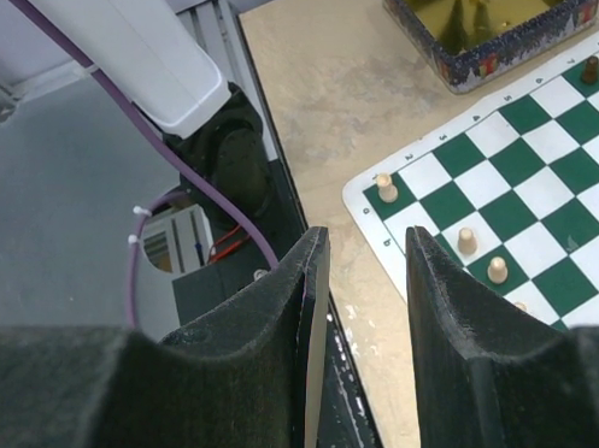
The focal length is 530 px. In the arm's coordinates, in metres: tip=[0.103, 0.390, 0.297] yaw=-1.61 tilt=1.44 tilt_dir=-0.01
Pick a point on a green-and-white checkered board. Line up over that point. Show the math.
Green-and-white checkered board: pixel (541, 171)
Where the gripper would land: (448, 394)
Gap right in the image: about 0.095 m
Gap up in the image: about 0.180 m
Image right, in the arm's axes = (cos(yaw), sin(yaw)) = (cos(-1.61), sin(-1.61)) = (-0.039, -0.999)
Image up, in the arm's axes = (-sin(yaw), cos(yaw)) = (0.999, -0.039)
Move = gap right * image right + gap up * image up = 0.095 * (-0.039, -0.999) + 0.180 * (0.999, -0.039) = (0.176, -0.102) m
New position = tip + move = (0.103, 0.390) + (0.176, -0.102) = (0.279, 0.288) m
Distance to move = sqrt(0.176^2 + (-0.102)^2) = 0.203 m
Lined up before moving (within 0.02 m)? 0.203 >= 0.02, so no
